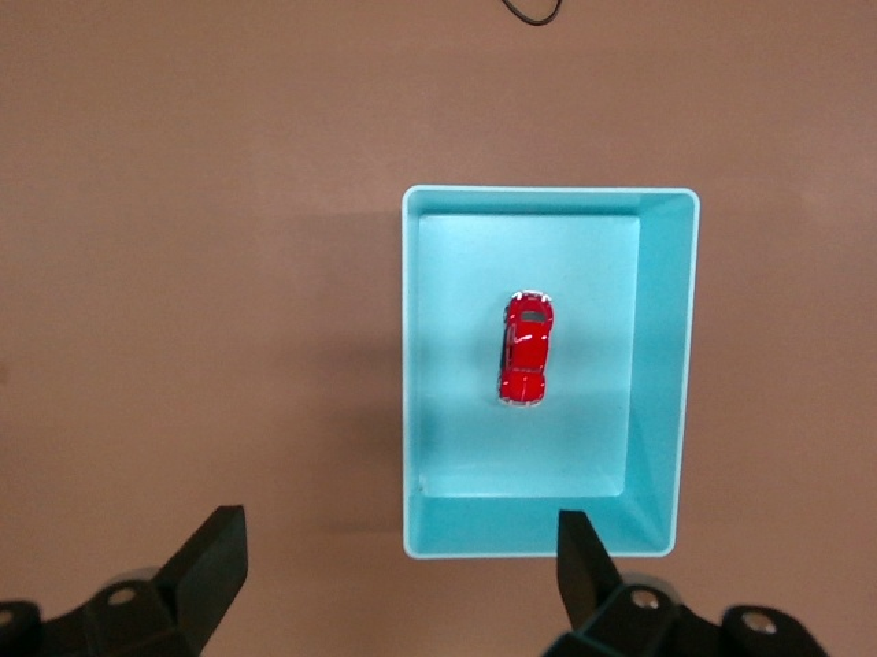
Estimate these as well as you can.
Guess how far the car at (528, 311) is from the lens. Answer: The car at (528, 311) sits about 20.5 inches away.
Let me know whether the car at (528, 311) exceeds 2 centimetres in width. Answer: Yes
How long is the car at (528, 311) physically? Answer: It comes to about 4.5 inches.
